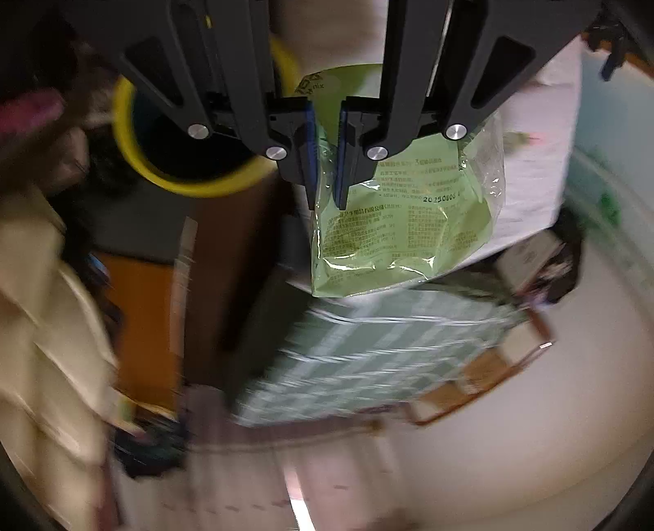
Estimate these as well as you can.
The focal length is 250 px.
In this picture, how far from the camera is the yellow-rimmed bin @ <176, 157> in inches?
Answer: 11.2
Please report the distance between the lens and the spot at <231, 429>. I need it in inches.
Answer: 81.0
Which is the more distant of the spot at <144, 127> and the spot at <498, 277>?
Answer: spot at <498, 277>
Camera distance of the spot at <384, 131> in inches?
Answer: 2.8
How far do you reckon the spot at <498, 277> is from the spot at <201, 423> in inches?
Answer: 121.3
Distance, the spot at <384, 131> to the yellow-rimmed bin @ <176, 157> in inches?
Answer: 13.1
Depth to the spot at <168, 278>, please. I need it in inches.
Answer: 20.5
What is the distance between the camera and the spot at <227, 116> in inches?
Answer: 2.6
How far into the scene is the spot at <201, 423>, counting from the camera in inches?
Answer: 76.0
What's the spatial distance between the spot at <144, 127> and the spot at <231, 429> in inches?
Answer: 108.9
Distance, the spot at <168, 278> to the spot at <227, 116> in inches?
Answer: 23.1
